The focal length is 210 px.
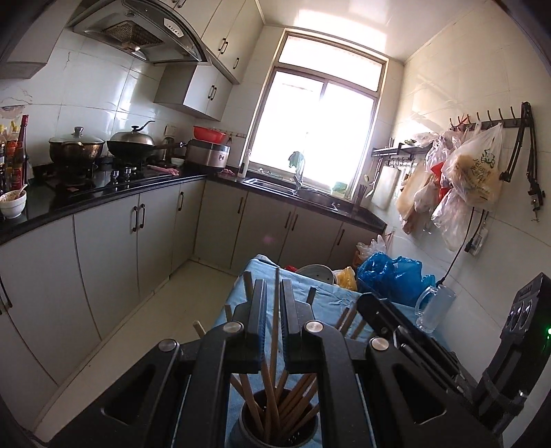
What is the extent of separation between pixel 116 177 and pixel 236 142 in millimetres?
1360

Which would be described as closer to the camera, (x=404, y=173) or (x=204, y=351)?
(x=204, y=351)

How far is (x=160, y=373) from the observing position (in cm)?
4.8

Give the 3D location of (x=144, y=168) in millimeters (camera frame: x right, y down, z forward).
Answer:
(-796, -383, 1089)

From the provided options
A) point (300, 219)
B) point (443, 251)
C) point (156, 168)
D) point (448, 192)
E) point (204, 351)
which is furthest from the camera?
point (300, 219)

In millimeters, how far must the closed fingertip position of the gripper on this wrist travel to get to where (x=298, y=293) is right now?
446

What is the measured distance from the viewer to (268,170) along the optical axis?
2.06m

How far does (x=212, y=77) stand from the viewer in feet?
4.39

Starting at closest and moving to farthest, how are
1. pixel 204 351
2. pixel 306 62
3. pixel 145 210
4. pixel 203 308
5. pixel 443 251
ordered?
pixel 204 351 < pixel 443 251 < pixel 145 210 < pixel 203 308 < pixel 306 62

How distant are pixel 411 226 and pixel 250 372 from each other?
49.49 inches

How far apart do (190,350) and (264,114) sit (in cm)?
221.5

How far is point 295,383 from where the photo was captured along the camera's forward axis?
28.6 centimetres

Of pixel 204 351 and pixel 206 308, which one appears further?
pixel 206 308

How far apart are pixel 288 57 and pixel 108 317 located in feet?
8.64

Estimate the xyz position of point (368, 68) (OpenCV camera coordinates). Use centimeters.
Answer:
(101.4, -173.5, 160.0)

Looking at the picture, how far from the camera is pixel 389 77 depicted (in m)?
1.50

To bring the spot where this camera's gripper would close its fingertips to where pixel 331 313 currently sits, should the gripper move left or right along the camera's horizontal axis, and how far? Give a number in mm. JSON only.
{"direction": "right", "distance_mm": 150}

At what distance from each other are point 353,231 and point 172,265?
134.8 cm

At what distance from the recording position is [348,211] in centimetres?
170.0

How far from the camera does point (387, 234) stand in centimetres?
137.3

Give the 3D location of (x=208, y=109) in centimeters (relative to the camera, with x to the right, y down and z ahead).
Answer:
(-55.9, -103.9, 154.3)

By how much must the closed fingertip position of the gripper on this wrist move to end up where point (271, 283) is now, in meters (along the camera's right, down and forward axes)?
(-0.004, 0.108, 0.429)

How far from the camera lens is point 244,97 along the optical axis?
1.78 m

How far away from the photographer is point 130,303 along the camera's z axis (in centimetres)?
93.7

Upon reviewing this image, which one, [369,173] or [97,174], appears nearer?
[97,174]

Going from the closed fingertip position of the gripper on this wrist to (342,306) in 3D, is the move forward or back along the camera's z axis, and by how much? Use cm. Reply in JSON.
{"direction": "forward", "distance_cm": 41.0}

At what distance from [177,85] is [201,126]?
75.6cm
